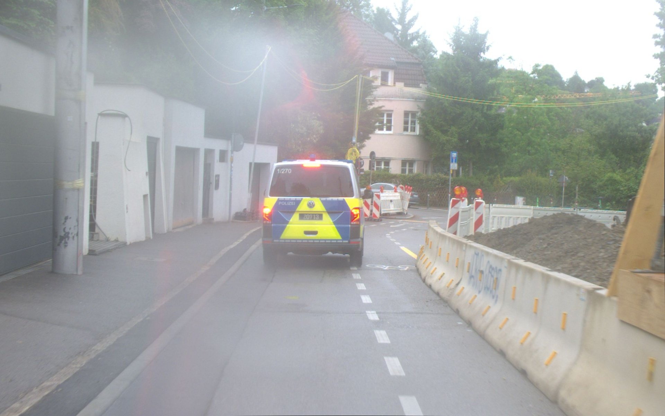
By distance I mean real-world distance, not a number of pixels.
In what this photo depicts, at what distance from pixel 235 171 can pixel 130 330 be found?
27.3 m

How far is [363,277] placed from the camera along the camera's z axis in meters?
19.0

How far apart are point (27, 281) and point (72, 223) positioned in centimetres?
189

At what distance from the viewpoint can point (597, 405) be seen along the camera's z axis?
292 inches

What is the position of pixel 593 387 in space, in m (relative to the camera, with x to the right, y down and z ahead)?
(1.73, 1.20, 7.81)

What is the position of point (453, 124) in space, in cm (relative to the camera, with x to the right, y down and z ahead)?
(776, -493, 7460)

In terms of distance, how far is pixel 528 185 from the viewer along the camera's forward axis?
74.3m

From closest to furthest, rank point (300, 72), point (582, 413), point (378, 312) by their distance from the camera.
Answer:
point (582, 413) < point (378, 312) < point (300, 72)

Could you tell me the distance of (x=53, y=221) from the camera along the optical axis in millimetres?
18486

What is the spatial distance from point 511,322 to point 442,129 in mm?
65262

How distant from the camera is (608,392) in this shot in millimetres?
7454

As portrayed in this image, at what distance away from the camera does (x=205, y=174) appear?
117ft

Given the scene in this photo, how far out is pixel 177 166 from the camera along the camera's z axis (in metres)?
30.9

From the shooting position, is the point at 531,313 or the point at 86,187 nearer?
the point at 531,313

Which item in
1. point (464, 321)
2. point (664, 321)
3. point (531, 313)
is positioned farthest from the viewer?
point (464, 321)

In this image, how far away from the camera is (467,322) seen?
13352 millimetres

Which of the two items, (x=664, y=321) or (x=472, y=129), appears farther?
(x=472, y=129)

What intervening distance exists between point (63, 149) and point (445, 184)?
190 ft

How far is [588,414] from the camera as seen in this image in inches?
296

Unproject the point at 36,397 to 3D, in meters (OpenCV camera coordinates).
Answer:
(-1.97, 1.29, 7.98)

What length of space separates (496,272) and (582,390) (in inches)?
207

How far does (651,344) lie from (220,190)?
103 feet

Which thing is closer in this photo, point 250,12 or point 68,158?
point 68,158
